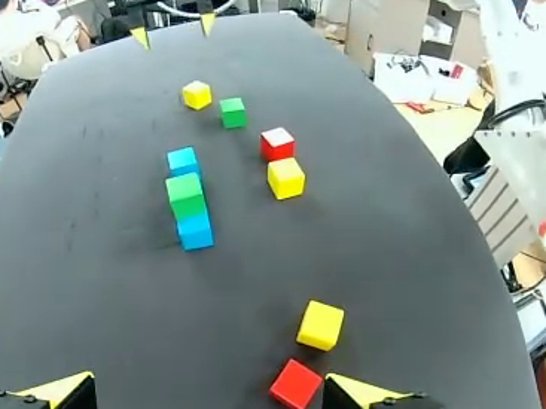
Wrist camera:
* **deeper object, the point at <396, 345> vs the point at <429, 89>:** point at <429, 89>
* **the point at <252, 385> range from camera (cm):** 23
* **estimated depth of the point at <362, 116> (cm):** 46
* **greater camera distance (the point at <186, 275>, the point at <432, 229>):** point at <432, 229>
